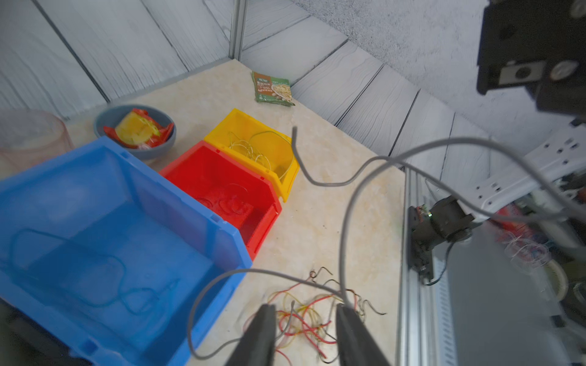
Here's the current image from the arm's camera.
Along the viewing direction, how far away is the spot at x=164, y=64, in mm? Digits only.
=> 501
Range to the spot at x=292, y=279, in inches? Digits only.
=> 14.2
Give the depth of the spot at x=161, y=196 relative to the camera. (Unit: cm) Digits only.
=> 26.5
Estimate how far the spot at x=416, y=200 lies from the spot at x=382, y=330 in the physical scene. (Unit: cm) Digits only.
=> 40.8
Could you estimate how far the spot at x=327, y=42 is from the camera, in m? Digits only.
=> 0.629
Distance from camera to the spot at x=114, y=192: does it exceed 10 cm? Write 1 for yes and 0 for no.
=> 1
